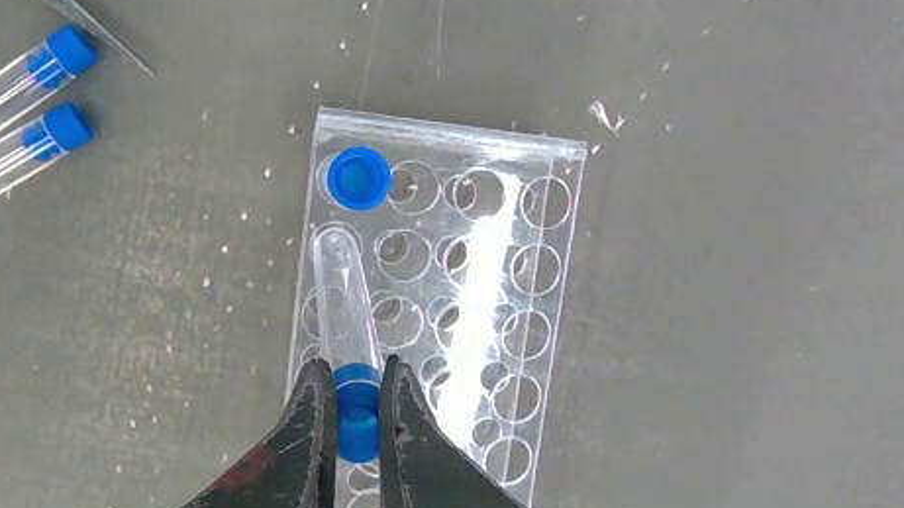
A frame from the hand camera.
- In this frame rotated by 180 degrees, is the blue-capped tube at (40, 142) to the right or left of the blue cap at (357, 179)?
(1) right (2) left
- 1
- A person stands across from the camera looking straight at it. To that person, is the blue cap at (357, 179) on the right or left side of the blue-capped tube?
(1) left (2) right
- 1
